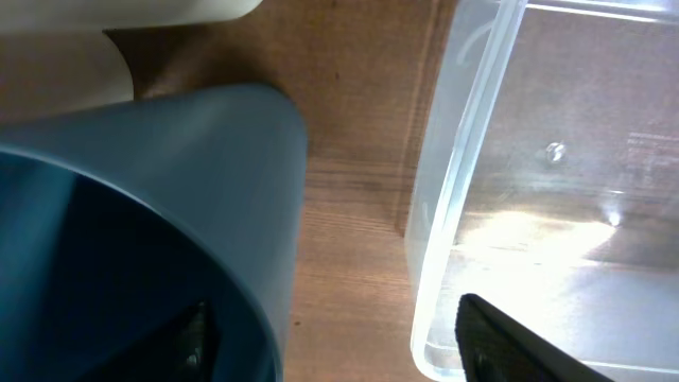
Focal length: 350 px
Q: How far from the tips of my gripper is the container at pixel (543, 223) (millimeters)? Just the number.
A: 204
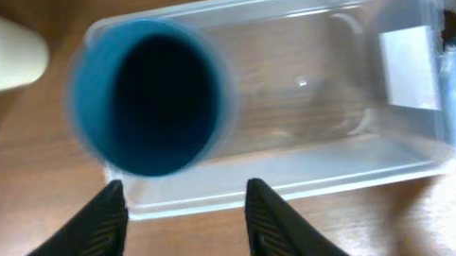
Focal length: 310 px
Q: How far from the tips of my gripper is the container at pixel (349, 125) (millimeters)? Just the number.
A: 336
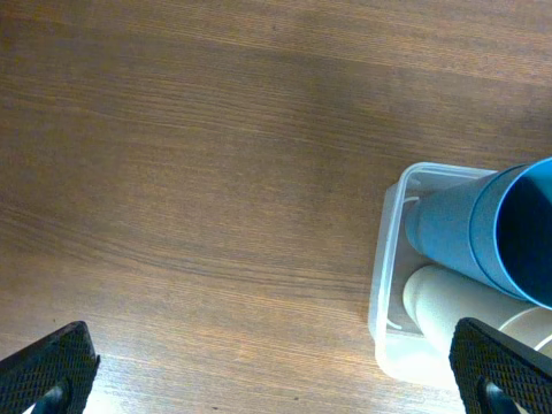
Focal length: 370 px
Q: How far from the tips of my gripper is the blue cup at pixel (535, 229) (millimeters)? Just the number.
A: 284
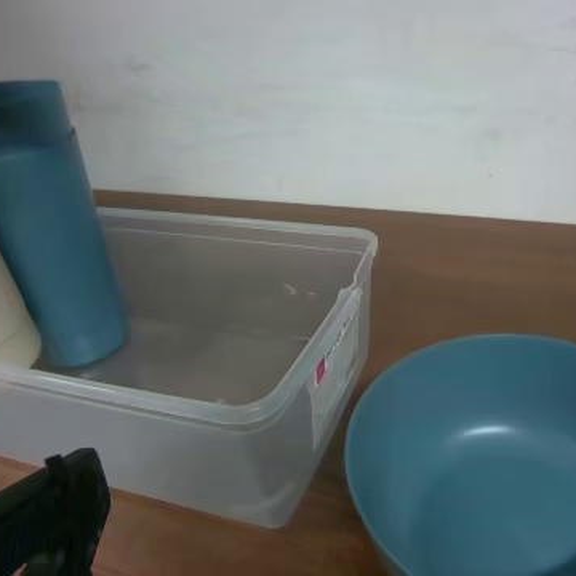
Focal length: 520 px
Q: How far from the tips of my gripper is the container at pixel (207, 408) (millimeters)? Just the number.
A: 147
